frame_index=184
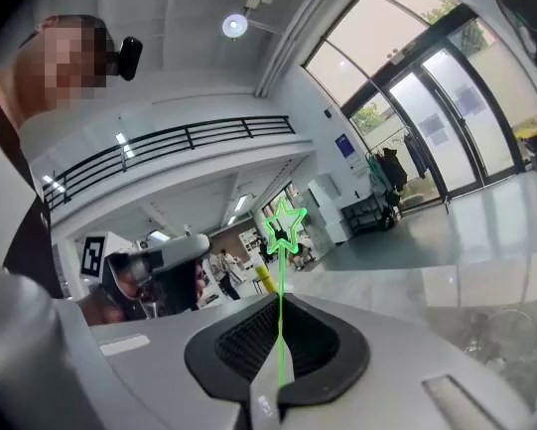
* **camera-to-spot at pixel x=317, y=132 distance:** 3.11 meters.
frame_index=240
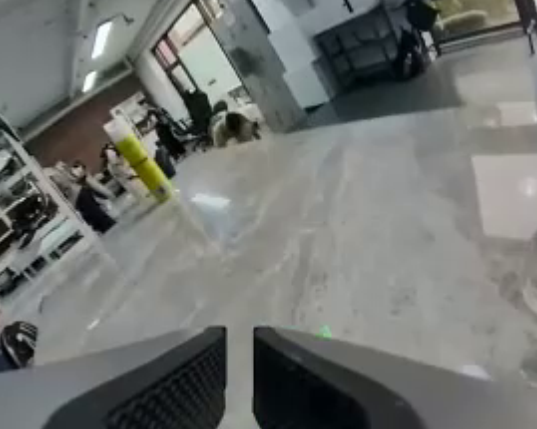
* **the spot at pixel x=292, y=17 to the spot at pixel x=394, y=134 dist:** 3.01 meters.
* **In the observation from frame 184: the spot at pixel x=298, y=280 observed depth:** 0.78 meters.
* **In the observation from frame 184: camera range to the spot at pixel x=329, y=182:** 3.26 meters.
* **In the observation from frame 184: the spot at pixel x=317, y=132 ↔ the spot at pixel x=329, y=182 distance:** 1.19 meters.
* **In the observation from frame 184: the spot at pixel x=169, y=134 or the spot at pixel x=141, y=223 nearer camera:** The spot at pixel x=169, y=134.
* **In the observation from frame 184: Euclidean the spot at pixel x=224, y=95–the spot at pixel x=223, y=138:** 1.60 meters.
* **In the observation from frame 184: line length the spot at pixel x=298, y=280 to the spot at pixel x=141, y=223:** 3.99 meters.
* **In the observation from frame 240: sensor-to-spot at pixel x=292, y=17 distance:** 2.73 meters.
